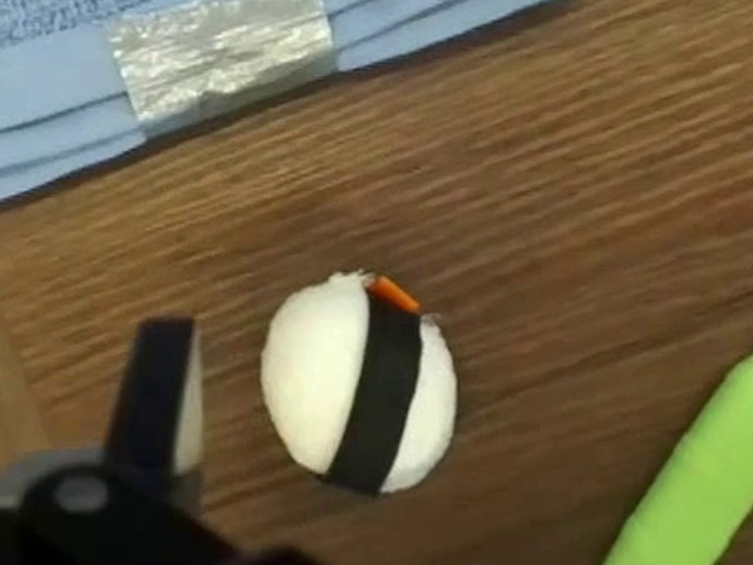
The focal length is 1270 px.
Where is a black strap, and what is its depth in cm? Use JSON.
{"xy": [365, 458], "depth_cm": 26.9}
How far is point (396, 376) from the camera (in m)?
0.267
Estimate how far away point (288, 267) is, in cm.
31.1
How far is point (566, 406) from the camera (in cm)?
31.1
